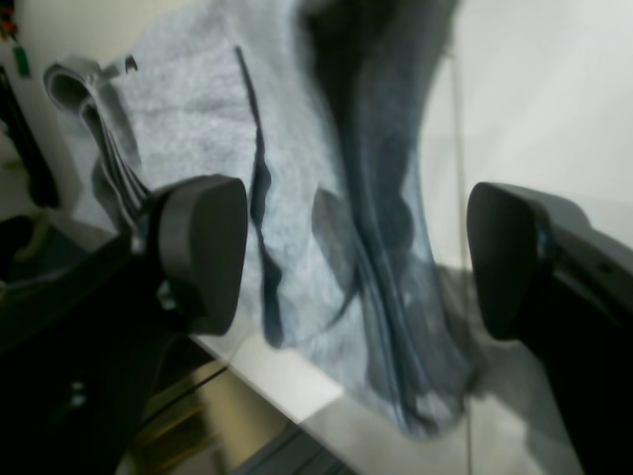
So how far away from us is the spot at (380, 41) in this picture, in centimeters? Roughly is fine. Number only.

11

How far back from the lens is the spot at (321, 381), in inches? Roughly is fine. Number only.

8

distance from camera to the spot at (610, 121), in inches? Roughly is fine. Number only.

3

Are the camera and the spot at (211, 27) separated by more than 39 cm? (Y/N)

N

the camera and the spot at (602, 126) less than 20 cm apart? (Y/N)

Y

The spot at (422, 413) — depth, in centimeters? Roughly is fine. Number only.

15

